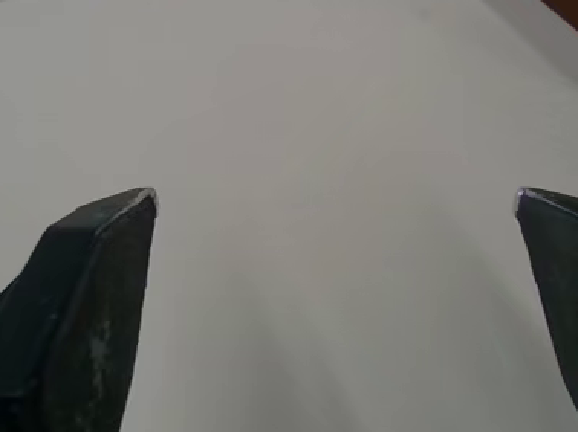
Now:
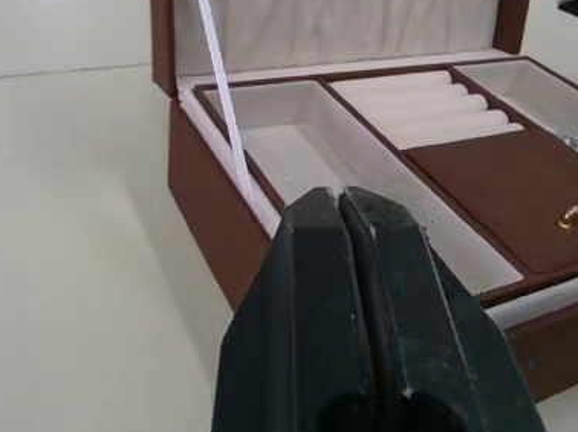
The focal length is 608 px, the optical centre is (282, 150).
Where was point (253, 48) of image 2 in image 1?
out of view
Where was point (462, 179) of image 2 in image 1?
out of view
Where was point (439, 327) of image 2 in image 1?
on the gripper
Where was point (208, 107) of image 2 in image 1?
out of view
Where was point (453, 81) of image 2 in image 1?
out of view
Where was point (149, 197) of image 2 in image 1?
out of view
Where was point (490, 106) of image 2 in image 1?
out of view
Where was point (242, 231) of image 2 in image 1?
out of view
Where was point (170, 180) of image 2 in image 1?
out of view
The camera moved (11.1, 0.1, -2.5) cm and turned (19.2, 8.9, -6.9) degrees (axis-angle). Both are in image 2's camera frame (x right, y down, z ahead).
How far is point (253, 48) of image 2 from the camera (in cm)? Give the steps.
In image 1: out of view, so can't triangulate
Depth by eye ~ 30.6 cm
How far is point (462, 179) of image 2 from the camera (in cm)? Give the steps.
In image 1: out of view, so can't triangulate
Depth by eye ~ 23.7 cm
